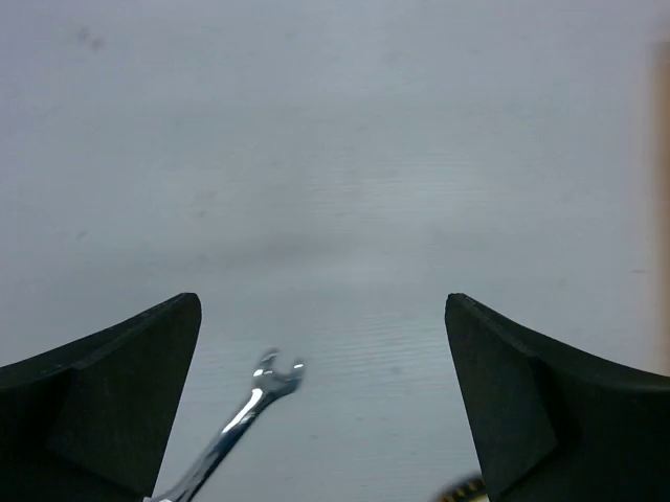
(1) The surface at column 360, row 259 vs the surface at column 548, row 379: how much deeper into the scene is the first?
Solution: Approximately 20.9 cm
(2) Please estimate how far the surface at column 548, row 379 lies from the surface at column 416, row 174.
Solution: Approximately 22.1 cm
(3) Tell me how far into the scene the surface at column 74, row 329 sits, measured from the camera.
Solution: Approximately 27.8 cm
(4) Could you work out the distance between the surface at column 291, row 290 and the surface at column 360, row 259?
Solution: Approximately 5.3 cm
